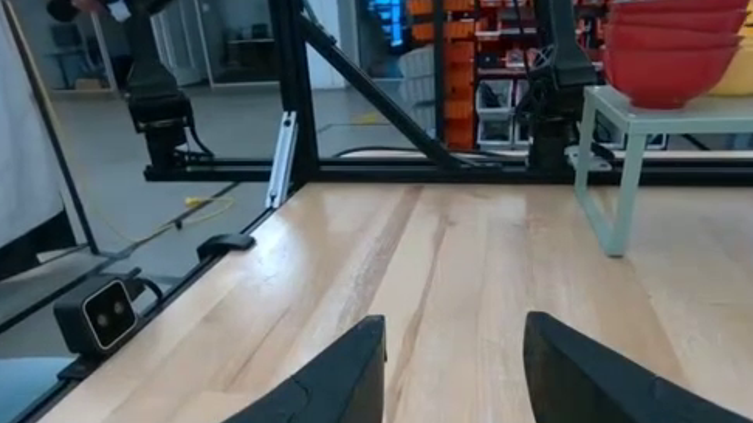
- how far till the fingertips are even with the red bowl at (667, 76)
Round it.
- About 0.38 m
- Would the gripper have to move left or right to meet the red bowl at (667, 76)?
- Right
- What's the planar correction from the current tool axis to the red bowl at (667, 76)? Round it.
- 0.23 m right / 0.04 m up
